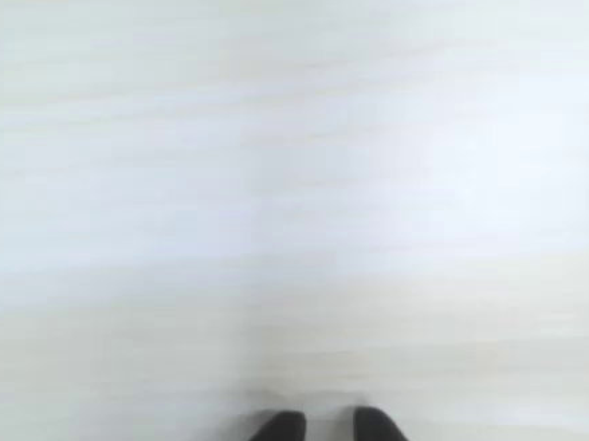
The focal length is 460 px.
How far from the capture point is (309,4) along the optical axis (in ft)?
0.449

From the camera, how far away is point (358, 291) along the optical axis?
12.7cm

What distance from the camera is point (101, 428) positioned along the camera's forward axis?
0.400 ft

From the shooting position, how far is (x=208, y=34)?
0.136 meters

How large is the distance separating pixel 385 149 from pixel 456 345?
5.7cm

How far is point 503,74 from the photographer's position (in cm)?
13.5

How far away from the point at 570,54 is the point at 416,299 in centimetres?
7.7

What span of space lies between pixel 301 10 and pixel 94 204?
7.8cm

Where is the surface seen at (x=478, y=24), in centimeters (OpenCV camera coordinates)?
(4.9, -5.1, 13.6)

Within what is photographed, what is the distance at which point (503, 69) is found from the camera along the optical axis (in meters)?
0.135

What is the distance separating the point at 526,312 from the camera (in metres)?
0.126

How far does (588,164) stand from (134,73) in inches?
4.92

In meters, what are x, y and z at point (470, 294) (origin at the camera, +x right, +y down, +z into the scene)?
(0.047, 0.020, 0.127)

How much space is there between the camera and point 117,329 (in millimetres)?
125

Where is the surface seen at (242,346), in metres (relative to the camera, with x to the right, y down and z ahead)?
(-0.014, 0.035, 0.125)

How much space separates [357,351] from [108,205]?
8.0 centimetres

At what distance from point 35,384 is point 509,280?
13.4cm

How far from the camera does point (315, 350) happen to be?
125 mm
